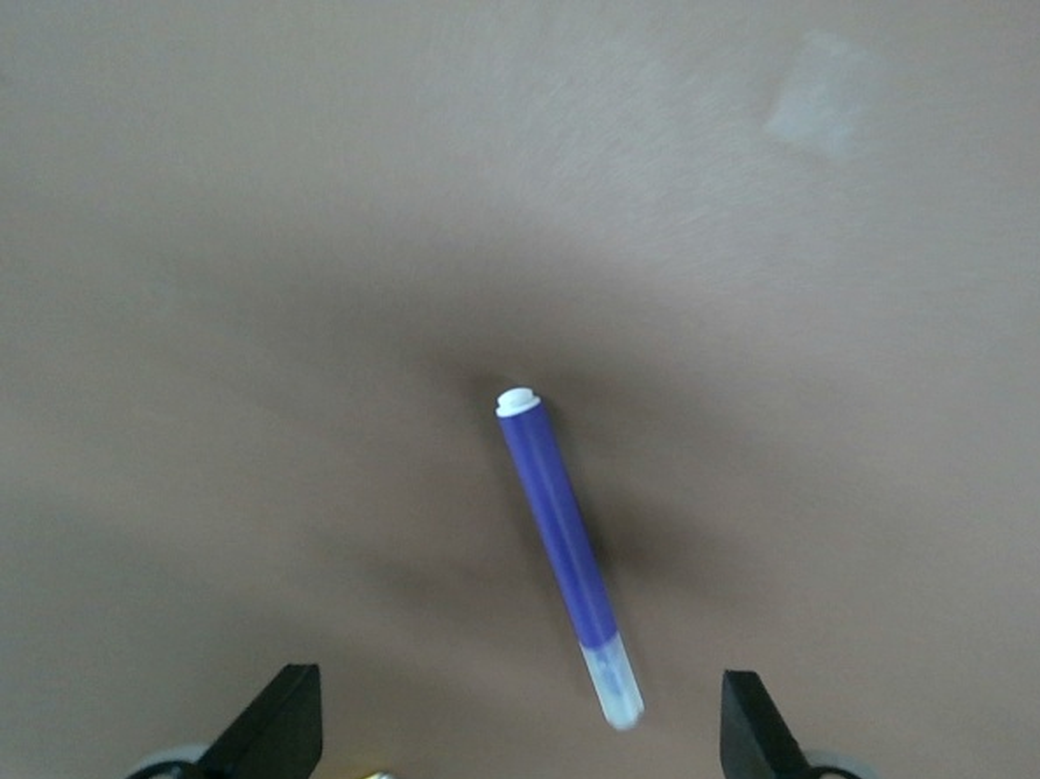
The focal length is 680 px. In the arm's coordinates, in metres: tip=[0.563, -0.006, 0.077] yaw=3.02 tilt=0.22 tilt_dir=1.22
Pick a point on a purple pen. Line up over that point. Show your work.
Purple pen: at (564, 547)
Going straight down, the gripper lands at: (545, 544)
Error right in the picture ≈ 0.007 m
Error up in the picture ≈ -0.001 m
Picture right, in the arm's axes = (cos(yaw), sin(yaw)) = (cos(3.02), sin(3.02)) = (-0.993, 0.121)
Picture up, in the arm's axes = (-sin(yaw), cos(yaw)) = (-0.121, -0.993)
Move = error right × picture right + error up × picture up = 0.007 × (-0.993, 0.121) + (-0.001) × (-0.121, -0.993) = (-0.007, 0.002) m
Target = tip + move = (0.563, -0.006) + (-0.007, 0.002) = (0.556, -0.004) m
Length of the move = √((-0.007)² + 0.002²) = 0.007 m
Lined up already (within 0.02 m)? 0.007 < 0.02, so yes
